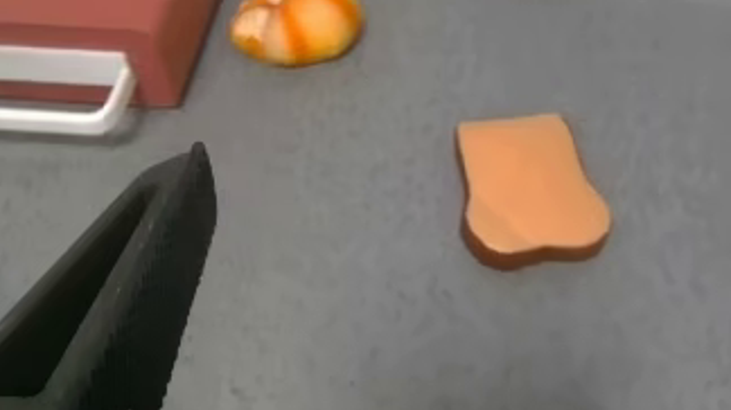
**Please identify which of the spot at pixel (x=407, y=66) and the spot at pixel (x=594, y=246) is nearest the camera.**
spot at pixel (x=594, y=246)

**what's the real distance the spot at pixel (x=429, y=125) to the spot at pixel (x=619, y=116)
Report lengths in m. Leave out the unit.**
0.15

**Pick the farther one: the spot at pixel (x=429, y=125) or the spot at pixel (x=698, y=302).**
spot at pixel (x=429, y=125)

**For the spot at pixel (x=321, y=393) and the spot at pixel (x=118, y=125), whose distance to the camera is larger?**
spot at pixel (x=118, y=125)

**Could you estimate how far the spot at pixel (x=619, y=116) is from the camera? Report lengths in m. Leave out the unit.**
0.55

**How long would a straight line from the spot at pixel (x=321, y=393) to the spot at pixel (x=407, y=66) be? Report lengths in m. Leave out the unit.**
0.28

